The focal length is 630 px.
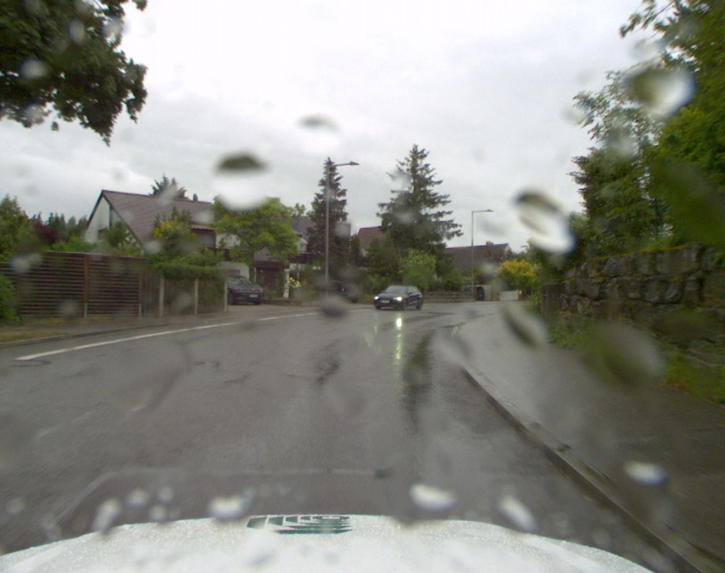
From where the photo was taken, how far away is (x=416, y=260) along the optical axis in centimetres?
5322

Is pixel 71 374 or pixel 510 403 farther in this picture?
pixel 71 374

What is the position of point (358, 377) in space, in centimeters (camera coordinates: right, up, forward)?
(-12, -141, 993)

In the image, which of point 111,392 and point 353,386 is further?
point 353,386

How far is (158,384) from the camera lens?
8.59m

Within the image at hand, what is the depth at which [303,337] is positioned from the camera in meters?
16.3

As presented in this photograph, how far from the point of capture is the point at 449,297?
179ft

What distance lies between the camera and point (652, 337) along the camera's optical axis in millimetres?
9696

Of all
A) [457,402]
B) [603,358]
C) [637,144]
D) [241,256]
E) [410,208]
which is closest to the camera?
[457,402]

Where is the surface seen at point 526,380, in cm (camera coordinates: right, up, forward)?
(226, -132, 930)

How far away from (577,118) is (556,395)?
789 cm

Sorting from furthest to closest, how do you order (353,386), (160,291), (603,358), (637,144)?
(160,291) → (637,144) → (603,358) → (353,386)

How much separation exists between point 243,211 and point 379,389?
34.8 metres

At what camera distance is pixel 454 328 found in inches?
799

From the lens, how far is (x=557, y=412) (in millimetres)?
7049

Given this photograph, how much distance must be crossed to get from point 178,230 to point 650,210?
22395 mm

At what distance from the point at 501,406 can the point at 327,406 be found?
6.77ft

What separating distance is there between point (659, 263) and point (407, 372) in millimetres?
4379

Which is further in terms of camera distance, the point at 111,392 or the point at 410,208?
the point at 410,208

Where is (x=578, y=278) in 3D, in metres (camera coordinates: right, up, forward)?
(4.77, 0.18, 14.92)

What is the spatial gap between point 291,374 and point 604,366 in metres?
5.02

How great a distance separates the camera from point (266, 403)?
7.48 meters

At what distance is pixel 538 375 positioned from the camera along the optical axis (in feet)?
31.7
